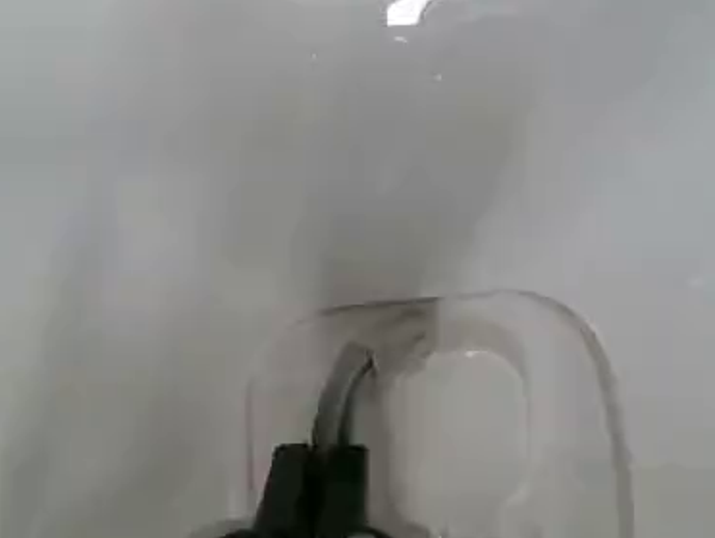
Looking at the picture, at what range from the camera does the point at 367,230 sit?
176 millimetres

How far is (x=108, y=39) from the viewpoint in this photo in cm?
16.0

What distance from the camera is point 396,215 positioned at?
176mm

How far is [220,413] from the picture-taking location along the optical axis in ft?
0.594

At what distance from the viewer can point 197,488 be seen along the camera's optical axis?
0.183 metres

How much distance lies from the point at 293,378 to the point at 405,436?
3.1cm

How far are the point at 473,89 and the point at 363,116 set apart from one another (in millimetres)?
26

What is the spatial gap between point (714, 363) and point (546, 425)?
0.148ft

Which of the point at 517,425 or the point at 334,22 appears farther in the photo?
the point at 517,425

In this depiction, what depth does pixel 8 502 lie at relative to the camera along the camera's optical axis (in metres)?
0.178

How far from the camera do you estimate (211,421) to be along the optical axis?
181 millimetres

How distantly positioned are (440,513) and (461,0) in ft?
0.405

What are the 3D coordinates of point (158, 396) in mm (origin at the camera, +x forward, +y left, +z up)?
(179, 47, -30)

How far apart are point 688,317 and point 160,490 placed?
0.445 ft

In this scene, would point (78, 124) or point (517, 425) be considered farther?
point (517, 425)

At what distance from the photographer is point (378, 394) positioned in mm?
183

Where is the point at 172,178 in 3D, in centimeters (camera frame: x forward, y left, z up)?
(17.0, 4.2, 2.1)

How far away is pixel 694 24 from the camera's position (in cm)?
16.6

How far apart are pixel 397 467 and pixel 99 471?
2.80 inches

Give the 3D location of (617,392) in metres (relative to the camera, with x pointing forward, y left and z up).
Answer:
(0.188, -0.065, -0.031)
